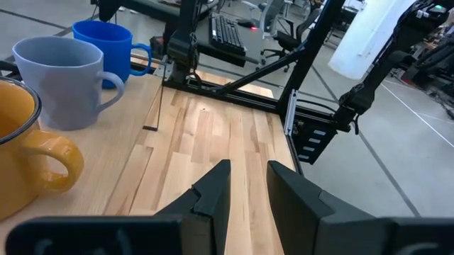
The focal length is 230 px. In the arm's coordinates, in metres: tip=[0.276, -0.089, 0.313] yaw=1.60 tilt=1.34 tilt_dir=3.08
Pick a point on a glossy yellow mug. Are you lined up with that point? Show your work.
Glossy yellow mug: at (29, 180)
Where the gripper would land if lowered vertically: below the image
Error right in the image ≈ -0.154 m
Error up in the image ≈ 0.064 m
Image right, in the arm's axes = (cos(yaw), sin(yaw)) = (cos(1.60), sin(1.60)) = (-0.029, 1.000)
Image up, in the arm's axes = (-sin(yaw), cos(yaw)) = (-1.000, -0.029)
Move = error right × image right + error up × image up = -0.154 × (-0.029, 1.000) + 0.064 × (-1.000, -0.029) = (-0.060, -0.156) m
New position = tip + move = (0.276, -0.089) + (-0.060, -0.156) = (0.216, -0.245) m
Distance to move = √((-0.060)² + (-0.156)²) = 0.167 m
Lined up (within 0.02 m)? 0.167 ≥ 0.02, so no
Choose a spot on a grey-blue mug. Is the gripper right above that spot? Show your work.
Grey-blue mug: at (59, 61)
Where the gripper would land if lowered vertically: below the image
Error right in the image ≈ -0.220 m
Error up in the image ≈ 0.228 m
Image right, in the arm's axes = (cos(yaw), sin(yaw)) = (cos(1.60), sin(1.60)) = (-0.029, 1.000)
Image up, in the arm's axes = (-sin(yaw), cos(yaw)) = (-1.000, -0.029)
Move = error right × image right + error up × image up = -0.220 × (-0.029, 1.000) + 0.228 × (-1.000, -0.029) = (-0.222, -0.227) m
New position = tip + move = (0.276, -0.089) + (-0.222, -0.227) = (0.054, -0.316) m
Distance to move = √((-0.222)² + (-0.227)²) = 0.318 m
Lined up (within 0.02 m)? 0.318 ≥ 0.02, so no
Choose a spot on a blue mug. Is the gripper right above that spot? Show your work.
Blue mug: at (106, 35)
Where the gripper would land if lowered vertically: below the image
Error right in the image ≈ -0.205 m
Error up in the image ≈ 0.336 m
Image right, in the arm's axes = (cos(yaw), sin(yaw)) = (cos(1.60), sin(1.60)) = (-0.029, 1.000)
Image up, in the arm's axes = (-sin(yaw), cos(yaw)) = (-1.000, -0.029)
Move = error right × image right + error up × image up = -0.205 × (-0.029, 1.000) + 0.336 × (-1.000, -0.029) = (-0.330, -0.215) m
New position = tip + move = (0.276, -0.089) + (-0.330, -0.215) = (-0.054, -0.304) m
Distance to move = √((-0.330)² + (-0.215)²) = 0.394 m
Lined up (within 0.02 m)? 0.394 ≥ 0.02, so no
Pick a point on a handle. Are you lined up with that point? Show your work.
Handle: at (106, 75)
Where the gripper would land if lowered vertically: below the image
Error right in the image ≈ -0.149 m
Error up in the image ≈ 0.205 m
Image right, in the arm's axes = (cos(yaw), sin(yaw)) = (cos(1.60), sin(1.60)) = (-0.029, 1.000)
Image up, in the arm's axes = (-sin(yaw), cos(yaw)) = (-1.000, -0.029)
Move = error right × image right + error up × image up = -0.149 × (-0.029, 1.000) + 0.205 × (-1.000, -0.029) = (-0.201, -0.155) m
New position = tip + move = (0.276, -0.089) + (-0.201, -0.155) = (0.075, -0.244) m
Distance to move = √((-0.201)² + (-0.155)²) = 0.254 m
Lined up (within 0.02 m)? 0.254 ≥ 0.02, so no
